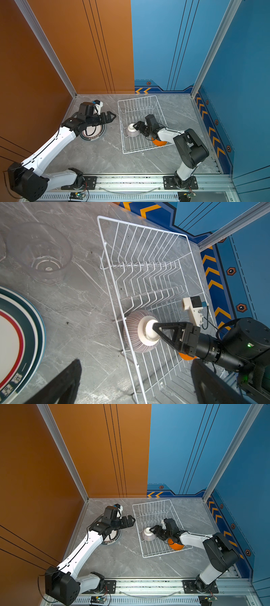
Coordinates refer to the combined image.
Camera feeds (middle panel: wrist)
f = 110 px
the dark-ringed plate at (5, 342) offset from gripper (L/R) = left 8.4 inches
fingers to the dark-ringed plate at (5, 342) forward along the gripper's axis = 3.1 inches
